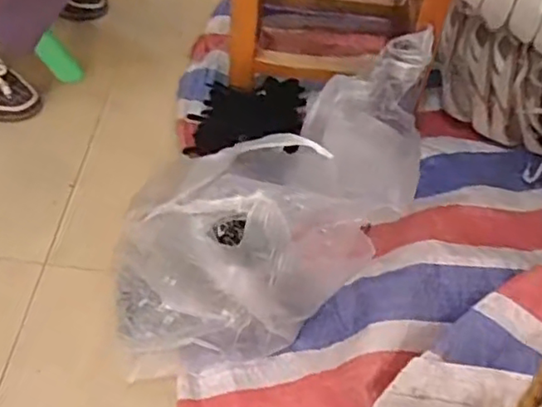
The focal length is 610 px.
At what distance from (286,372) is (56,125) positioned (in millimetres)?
568

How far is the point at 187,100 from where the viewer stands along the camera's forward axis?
103.5cm

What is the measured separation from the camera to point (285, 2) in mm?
1152

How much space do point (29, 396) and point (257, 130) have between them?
20.10 inches

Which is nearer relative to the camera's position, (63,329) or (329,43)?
(63,329)

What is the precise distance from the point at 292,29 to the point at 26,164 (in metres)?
0.57

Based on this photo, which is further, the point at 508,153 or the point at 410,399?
the point at 508,153

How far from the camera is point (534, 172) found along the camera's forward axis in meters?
0.99

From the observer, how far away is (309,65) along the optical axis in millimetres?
978

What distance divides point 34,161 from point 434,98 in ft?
2.24

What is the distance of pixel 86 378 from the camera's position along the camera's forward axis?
778 mm

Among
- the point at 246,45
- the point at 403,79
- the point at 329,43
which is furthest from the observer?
the point at 329,43

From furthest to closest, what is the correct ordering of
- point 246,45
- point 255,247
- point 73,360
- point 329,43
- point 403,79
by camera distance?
point 329,43, point 246,45, point 403,79, point 73,360, point 255,247

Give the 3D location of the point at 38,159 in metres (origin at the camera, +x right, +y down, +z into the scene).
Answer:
(-0.367, -0.069, 0.957)

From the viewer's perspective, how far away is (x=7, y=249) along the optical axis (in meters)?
0.83

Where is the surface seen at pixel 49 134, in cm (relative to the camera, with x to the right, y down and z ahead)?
(-36.3, -11.2, 99.3)

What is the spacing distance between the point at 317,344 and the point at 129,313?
0.779 ft

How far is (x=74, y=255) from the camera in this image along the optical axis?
0.83 m

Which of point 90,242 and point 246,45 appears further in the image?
point 246,45

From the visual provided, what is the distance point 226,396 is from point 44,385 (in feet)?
0.76

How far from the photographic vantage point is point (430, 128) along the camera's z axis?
3.400 ft

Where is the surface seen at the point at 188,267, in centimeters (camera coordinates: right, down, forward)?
(-8.6, 6.7, 63.4)

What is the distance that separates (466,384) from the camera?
72.0 cm
